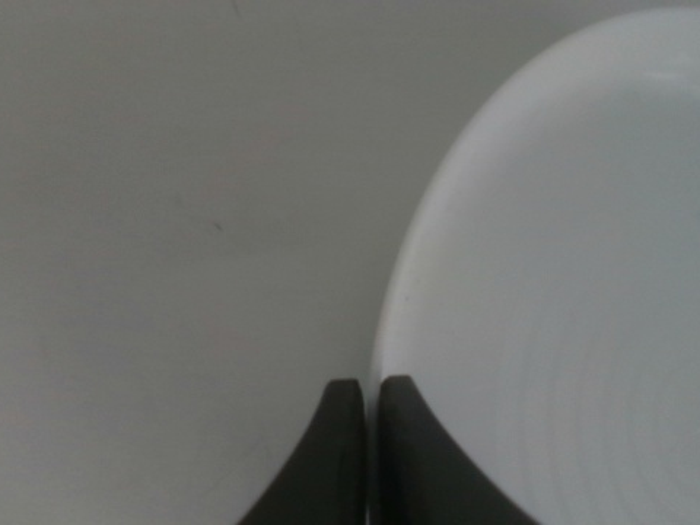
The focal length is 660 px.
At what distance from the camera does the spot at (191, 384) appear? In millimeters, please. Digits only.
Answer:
170
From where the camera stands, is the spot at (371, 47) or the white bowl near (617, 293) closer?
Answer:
white bowl near (617, 293)
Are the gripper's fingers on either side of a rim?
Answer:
Yes, one dark finger is on each side of the rim.
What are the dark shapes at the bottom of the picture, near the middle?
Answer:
They are the two fingers of the gripper.
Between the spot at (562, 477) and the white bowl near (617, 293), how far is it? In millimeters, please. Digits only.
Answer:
47
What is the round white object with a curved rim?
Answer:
A white plate or shallow bowl.
